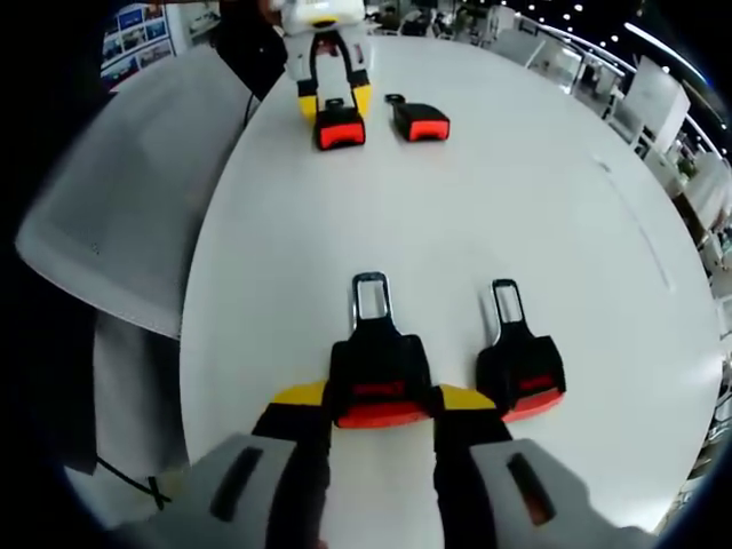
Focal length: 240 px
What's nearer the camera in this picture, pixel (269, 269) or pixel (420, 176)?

pixel (269, 269)

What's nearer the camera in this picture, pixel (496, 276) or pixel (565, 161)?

pixel (496, 276)

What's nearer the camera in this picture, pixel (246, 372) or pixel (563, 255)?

pixel (246, 372)

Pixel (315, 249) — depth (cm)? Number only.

16.6

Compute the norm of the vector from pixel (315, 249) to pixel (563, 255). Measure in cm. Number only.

20.6

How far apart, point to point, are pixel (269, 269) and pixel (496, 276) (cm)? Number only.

16.0

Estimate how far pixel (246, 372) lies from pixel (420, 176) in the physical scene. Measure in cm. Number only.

20.5

